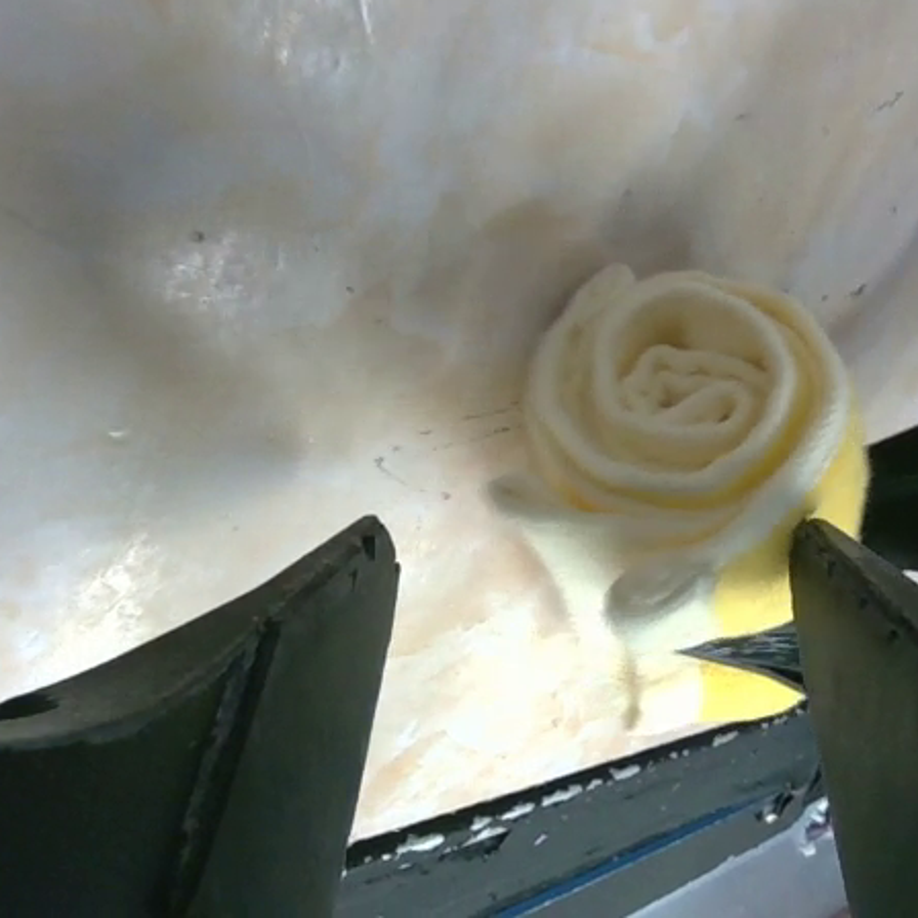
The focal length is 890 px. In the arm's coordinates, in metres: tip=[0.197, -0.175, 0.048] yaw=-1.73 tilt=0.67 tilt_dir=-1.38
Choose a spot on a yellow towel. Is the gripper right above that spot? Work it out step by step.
Yellow towel: at (693, 416)
Spot straight below the gripper: (579, 530)
Error right in the picture ≈ 0.023 m
Error up in the picture ≈ 0.016 m
Picture right, in the arm's axes = (cos(yaw), sin(yaw)) = (cos(-1.73), sin(-1.73)) = (-0.159, -0.987)
Picture up, in the arm's axes = (-sin(yaw), cos(yaw)) = (0.987, -0.159)
Move = error right × picture right + error up × picture up = 0.023 × (-0.159, -0.987) + 0.016 × (0.987, -0.159) = (0.012, -0.025) m
Goal = tip + move = (0.197, -0.175) + (0.012, -0.025) = (0.209, -0.200) m
Distance to move = √(0.012² + (-0.025)²) = 0.028 m
Lined up (within 0.02 m)? 0.028 ≥ 0.02, so no
